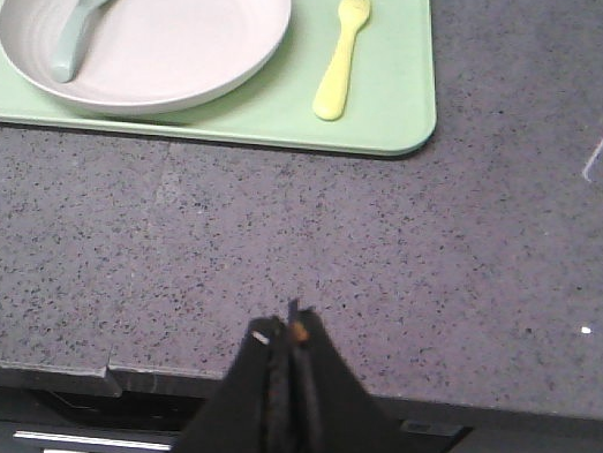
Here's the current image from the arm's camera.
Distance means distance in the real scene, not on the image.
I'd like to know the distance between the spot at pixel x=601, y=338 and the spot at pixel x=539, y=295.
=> 4 cm
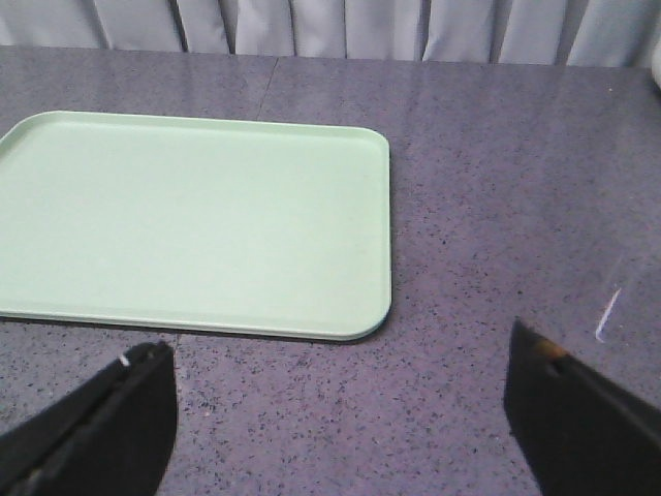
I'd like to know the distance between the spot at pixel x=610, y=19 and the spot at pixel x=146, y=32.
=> 59 cm
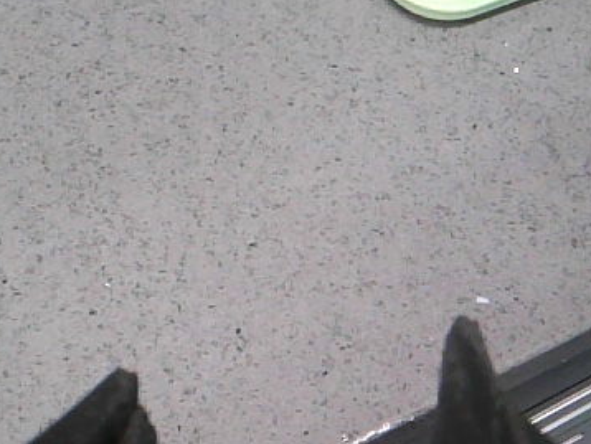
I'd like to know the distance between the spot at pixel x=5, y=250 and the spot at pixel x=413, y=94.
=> 20 cm
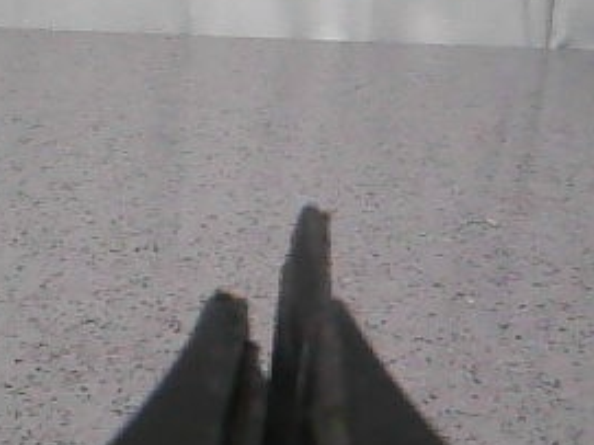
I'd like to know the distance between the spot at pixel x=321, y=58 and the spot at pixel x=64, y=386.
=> 43 cm
